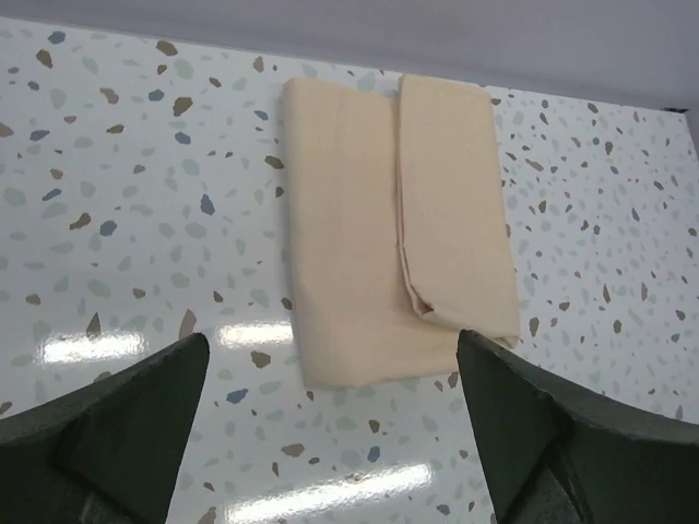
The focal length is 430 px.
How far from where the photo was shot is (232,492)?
0.365m

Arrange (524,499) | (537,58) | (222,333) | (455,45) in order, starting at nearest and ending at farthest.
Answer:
(524,499) → (222,333) → (455,45) → (537,58)

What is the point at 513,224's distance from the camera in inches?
21.35

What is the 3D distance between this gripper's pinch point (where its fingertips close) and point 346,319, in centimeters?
25.0

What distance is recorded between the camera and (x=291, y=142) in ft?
1.410

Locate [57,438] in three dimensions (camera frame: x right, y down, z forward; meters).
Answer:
(-0.050, 0.029, 0.070)

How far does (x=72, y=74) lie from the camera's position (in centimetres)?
39.8

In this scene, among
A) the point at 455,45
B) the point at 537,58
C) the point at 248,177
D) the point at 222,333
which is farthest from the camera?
the point at 537,58

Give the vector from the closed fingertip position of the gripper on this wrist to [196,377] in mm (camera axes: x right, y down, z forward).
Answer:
(-43, 11, -14)

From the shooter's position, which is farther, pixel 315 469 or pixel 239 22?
pixel 239 22

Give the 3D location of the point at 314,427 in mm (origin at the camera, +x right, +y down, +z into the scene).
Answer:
(-40, 153, 401)

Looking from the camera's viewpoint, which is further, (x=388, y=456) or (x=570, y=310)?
(x=570, y=310)

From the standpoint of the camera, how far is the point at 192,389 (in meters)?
0.132

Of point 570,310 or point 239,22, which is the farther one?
point 570,310

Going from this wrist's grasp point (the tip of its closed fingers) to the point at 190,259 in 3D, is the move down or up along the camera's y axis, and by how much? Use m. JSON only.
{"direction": "up", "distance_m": 0.030}

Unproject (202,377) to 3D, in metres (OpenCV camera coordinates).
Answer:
(-0.050, 0.036, 0.138)

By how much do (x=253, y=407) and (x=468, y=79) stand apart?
1.626 ft

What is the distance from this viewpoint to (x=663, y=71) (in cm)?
62.2

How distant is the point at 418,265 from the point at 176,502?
0.990ft

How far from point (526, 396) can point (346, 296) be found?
0.318 metres

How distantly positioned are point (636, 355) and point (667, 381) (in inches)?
2.46

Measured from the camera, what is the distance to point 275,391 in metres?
0.397

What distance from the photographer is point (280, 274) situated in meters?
0.423

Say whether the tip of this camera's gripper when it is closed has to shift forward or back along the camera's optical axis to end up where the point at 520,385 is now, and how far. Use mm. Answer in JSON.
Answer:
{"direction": "back", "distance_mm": 54}

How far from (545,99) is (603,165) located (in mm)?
131

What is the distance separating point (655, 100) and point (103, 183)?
81.7 cm

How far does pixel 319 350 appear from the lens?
38.8cm
